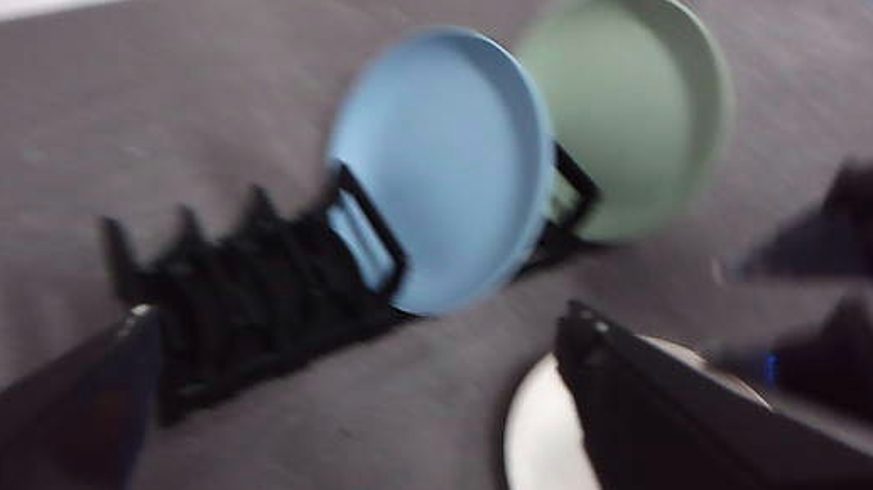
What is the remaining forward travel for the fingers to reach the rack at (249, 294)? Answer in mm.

369 millimetres

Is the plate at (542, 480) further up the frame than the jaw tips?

no

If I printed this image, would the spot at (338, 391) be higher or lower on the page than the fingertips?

lower

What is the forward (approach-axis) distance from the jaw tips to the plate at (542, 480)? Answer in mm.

274 millimetres

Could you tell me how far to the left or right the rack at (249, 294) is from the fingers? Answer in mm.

left 80 millimetres

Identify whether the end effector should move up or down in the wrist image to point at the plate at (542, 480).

down

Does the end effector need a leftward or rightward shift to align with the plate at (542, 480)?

right

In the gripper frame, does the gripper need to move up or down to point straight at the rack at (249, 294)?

down

